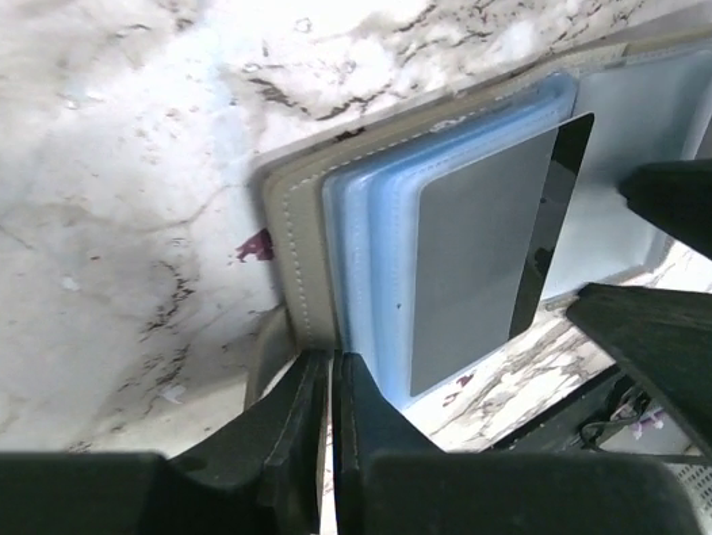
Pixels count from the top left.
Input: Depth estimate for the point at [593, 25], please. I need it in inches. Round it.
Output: 5
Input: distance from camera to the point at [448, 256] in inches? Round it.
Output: 5
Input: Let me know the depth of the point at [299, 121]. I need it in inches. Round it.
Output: 4
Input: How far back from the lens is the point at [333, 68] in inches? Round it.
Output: 4
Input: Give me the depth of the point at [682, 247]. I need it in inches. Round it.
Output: 11
